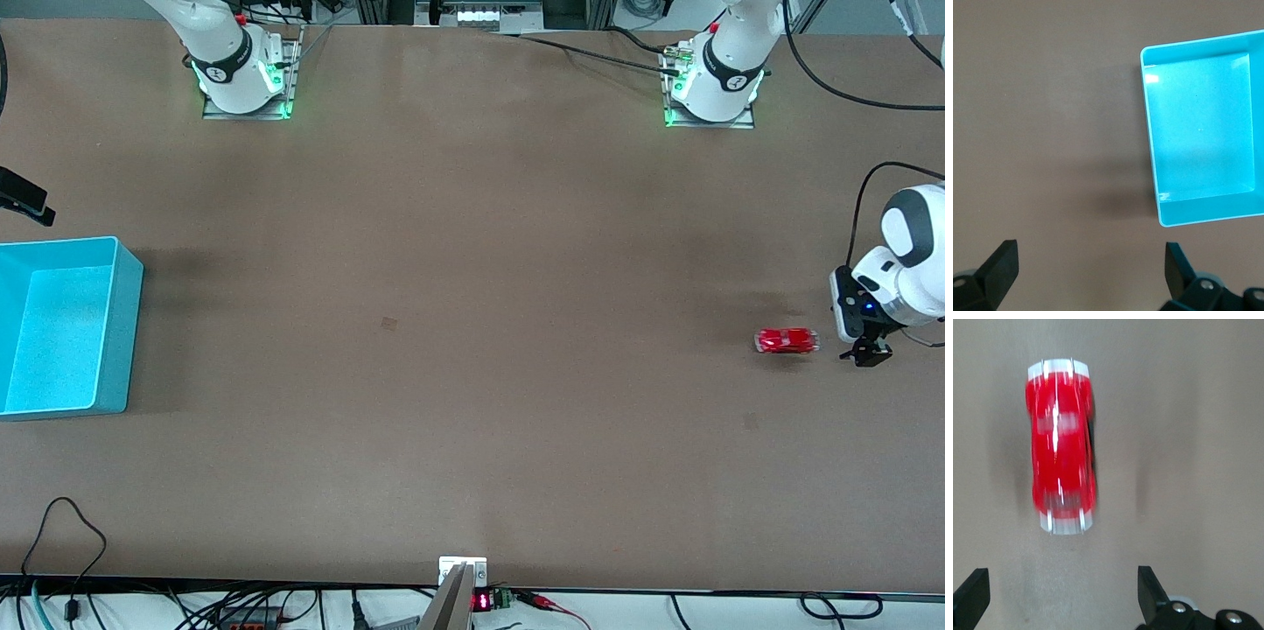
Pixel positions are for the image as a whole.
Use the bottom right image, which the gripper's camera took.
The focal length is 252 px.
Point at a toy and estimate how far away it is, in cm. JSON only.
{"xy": [1061, 445], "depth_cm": 15.5}
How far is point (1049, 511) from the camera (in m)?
0.169
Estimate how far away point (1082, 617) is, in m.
0.205
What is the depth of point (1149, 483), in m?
0.192
